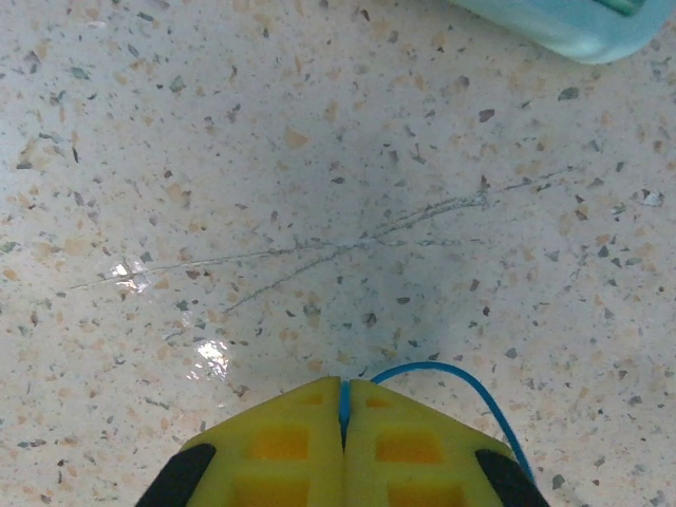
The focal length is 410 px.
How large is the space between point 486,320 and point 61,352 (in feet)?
0.340

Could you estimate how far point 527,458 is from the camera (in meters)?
0.105

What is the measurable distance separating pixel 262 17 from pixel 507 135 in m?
0.059

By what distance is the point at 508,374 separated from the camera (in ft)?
0.332

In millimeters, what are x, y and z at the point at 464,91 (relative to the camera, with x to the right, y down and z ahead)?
(28, -36, 90)

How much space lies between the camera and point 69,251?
9.5cm

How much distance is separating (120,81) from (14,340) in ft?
0.221

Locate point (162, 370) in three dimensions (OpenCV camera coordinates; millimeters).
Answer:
(-43, 29, 100)

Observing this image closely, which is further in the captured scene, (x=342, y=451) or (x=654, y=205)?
(x=654, y=205)

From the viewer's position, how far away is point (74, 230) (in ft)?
0.310

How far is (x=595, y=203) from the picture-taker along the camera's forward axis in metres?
0.094

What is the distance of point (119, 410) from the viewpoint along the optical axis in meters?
0.102

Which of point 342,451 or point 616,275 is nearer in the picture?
point 342,451

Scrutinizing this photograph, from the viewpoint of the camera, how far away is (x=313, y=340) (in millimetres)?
99

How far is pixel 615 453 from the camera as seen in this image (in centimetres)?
10.5

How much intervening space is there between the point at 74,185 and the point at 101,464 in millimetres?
71

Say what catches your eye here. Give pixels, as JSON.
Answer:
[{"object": "blue cable", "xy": [423, 365]}]
